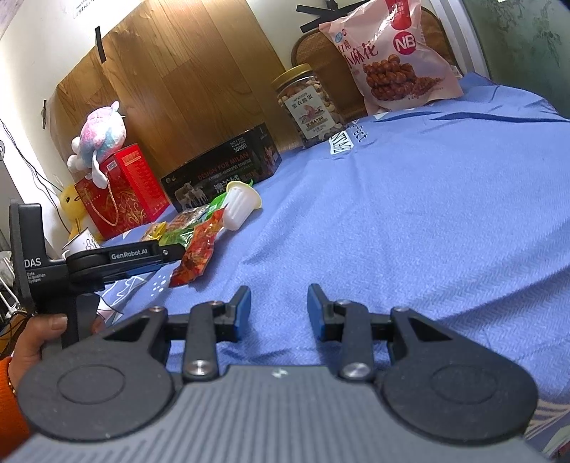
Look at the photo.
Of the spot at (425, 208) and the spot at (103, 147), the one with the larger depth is the spot at (103, 147).
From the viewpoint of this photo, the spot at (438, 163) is 0.210 metres away.
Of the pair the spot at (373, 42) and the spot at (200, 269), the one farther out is the spot at (373, 42).
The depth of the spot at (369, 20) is 0.340 metres.
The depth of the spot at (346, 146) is 0.372 metres.
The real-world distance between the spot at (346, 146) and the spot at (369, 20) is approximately 0.258 metres.
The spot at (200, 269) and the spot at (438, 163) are 0.243 metres apart.
